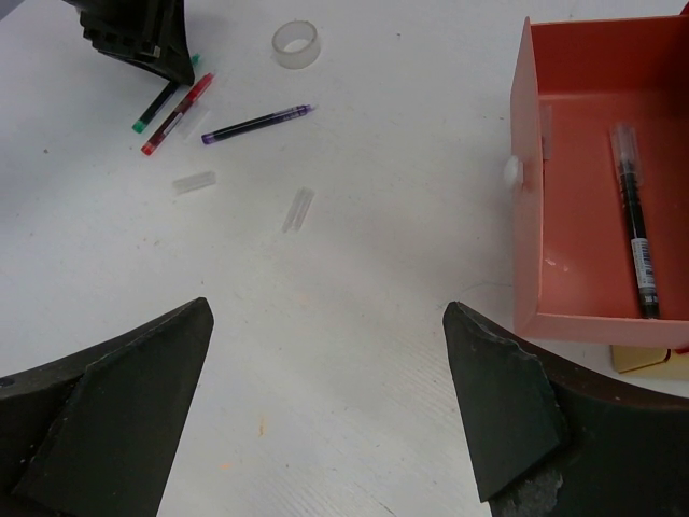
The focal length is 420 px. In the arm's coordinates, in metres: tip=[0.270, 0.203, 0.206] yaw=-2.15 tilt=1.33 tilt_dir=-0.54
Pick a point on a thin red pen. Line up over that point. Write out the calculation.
Thin red pen: at (207, 80)
Where the gripper would land: (375, 391)
Error right in the picture ≈ -0.175 m
Error up in the picture ≈ 0.329 m
Picture right, in the arm's axes = (cos(yaw), sin(yaw)) = (cos(-2.15), sin(-2.15)) = (-0.547, -0.837)
Picture up, in the arm's axes = (-sin(yaw), cos(yaw)) = (0.837, -0.547)
Move = error right × picture right + error up × picture up = -0.175 × (-0.547, -0.837) + 0.329 × (0.837, -0.547) = (0.371, -0.033) m
New position = tip + move = (0.270, 0.203) + (0.371, -0.033) = (0.641, 0.170) m
Distance to move = √(0.371² + (-0.033)²) = 0.372 m
Lined up before moving (within 0.02 m)? 0.372 ≥ 0.02, so no
